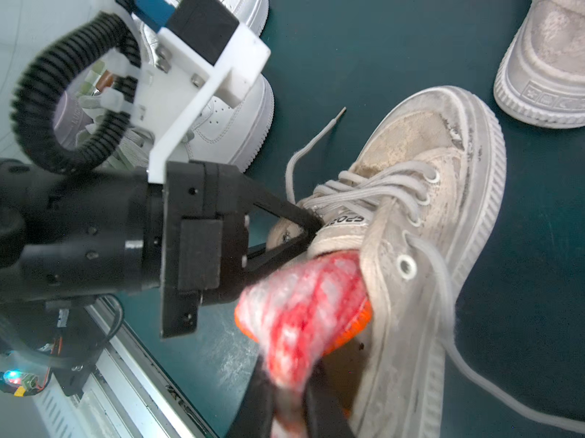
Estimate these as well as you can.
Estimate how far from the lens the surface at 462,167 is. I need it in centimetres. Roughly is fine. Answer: ~14 cm.
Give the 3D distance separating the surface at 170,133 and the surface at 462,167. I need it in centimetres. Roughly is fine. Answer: ~15 cm.
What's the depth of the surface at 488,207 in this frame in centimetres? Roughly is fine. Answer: ~13 cm.
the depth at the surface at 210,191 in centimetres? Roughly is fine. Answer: ~11 cm.
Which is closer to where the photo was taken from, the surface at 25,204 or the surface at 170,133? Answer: The surface at 25,204.
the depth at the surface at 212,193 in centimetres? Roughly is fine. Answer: ~11 cm.
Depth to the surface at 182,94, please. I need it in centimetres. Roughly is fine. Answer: ~12 cm.
